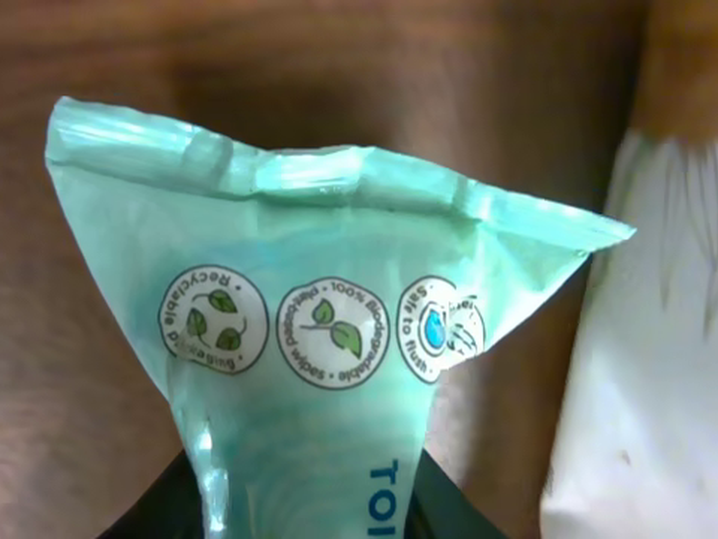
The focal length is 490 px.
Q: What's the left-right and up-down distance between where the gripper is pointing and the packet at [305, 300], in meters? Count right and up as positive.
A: 0.001, 0.038
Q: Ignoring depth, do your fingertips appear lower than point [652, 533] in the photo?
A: no
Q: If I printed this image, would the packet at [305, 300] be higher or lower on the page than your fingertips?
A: higher
